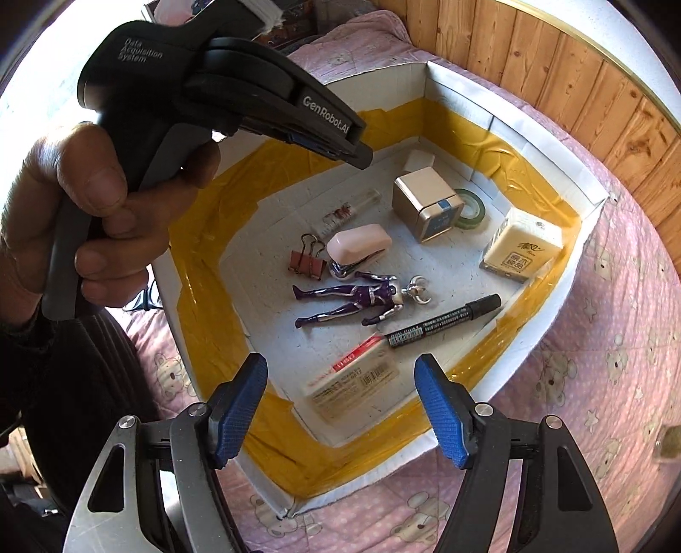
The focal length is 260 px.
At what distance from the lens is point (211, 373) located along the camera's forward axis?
11.7 cm

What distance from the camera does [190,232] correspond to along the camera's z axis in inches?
7.89

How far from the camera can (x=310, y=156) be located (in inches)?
8.88

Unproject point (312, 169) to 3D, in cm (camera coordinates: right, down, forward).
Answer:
(-2.8, -11.9, 24.1)

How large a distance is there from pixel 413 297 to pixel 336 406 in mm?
115

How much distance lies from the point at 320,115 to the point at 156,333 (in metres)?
0.279

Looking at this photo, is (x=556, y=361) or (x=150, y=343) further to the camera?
(x=150, y=343)

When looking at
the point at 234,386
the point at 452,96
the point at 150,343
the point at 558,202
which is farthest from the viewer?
the point at 150,343

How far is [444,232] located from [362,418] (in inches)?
7.50

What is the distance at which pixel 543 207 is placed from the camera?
0.628 ft

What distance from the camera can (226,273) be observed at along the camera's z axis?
25.4 cm

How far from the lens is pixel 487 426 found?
0.064m

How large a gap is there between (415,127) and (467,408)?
0.311 meters

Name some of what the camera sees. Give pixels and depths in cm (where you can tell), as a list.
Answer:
- cardboard box [468,85]: 17.0 cm
- binder clip [307,260]: 23.8 cm
- black marker [443,319]: 20.6 cm
- yellow tissue pack [524,247]: 17.3 cm
- clear printed tube [353,211]
- pink stapler [360,247]: 21.0 cm

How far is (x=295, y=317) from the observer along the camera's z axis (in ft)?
0.763

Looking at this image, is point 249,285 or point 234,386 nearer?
point 234,386

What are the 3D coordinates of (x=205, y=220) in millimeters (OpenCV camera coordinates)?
(-120, -61, 206)

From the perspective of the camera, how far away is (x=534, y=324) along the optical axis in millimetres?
109
